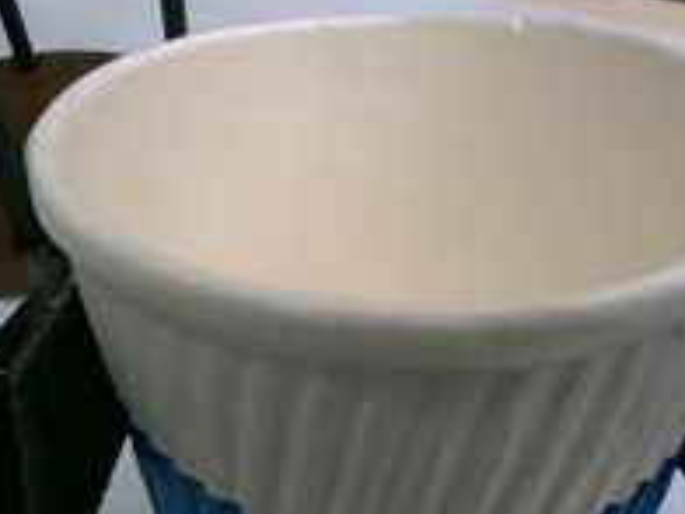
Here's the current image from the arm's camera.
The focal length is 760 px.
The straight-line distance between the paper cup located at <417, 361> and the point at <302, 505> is 19 millimeters.
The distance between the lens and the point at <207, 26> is 299 millimeters.
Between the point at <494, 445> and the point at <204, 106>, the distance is 59 millimeters.
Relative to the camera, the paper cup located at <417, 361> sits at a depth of 53 millimeters.
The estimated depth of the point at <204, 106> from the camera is 96 millimeters.
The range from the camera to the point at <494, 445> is 57 millimeters.
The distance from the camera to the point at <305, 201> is 102 millimeters.
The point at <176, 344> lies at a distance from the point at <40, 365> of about 25 millimeters.
